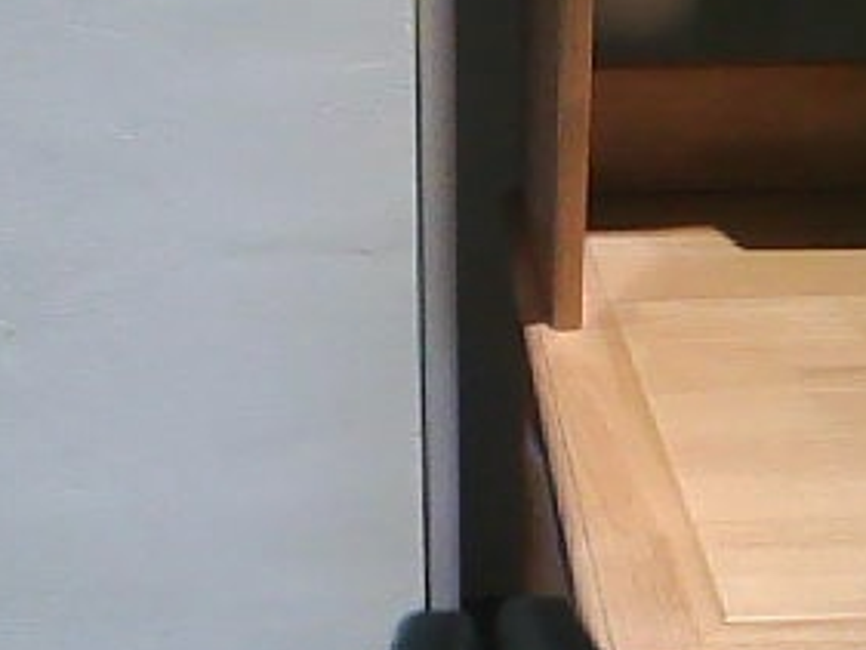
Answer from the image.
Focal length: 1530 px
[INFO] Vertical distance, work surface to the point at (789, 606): 0 mm
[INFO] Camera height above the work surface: 300 mm
